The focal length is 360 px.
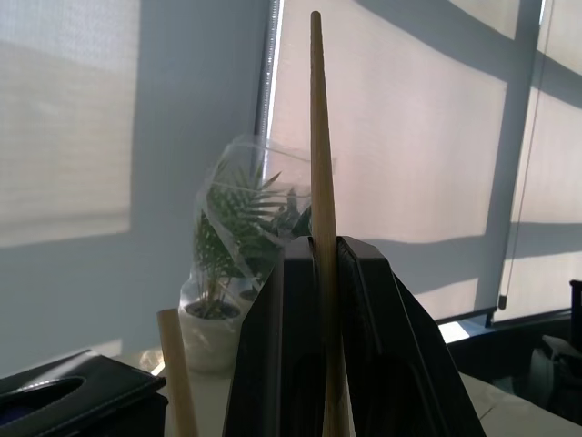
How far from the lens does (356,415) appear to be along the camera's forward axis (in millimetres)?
67

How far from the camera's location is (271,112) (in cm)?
82.7

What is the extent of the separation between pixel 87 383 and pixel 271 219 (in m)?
0.258

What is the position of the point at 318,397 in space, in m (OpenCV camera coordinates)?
(0.005, 0.031, 0.062)

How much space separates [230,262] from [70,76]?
1.409ft

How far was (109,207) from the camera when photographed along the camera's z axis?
62.7 cm

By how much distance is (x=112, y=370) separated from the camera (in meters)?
0.305

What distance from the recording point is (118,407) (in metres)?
0.265

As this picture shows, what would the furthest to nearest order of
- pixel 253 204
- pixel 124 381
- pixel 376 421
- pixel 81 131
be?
pixel 81 131 → pixel 253 204 → pixel 124 381 → pixel 376 421

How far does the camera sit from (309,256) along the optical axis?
7.9 cm

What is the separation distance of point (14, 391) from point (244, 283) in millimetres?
266

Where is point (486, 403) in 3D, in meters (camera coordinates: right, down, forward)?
(0.266, 0.250, 0.483)

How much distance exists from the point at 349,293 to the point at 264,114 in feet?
2.606

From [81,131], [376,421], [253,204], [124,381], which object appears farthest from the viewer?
[81,131]

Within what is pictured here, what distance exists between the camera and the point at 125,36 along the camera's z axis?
63.4cm

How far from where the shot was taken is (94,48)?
606 mm

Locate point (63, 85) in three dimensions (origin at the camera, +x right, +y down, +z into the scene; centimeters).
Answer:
(-37.6, -22.3, 58.5)

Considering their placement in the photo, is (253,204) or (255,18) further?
(255,18)

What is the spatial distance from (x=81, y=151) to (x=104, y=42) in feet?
0.641

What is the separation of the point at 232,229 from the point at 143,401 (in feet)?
0.697

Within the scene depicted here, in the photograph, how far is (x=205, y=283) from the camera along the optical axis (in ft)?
1.607

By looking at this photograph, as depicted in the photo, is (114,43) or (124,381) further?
(114,43)
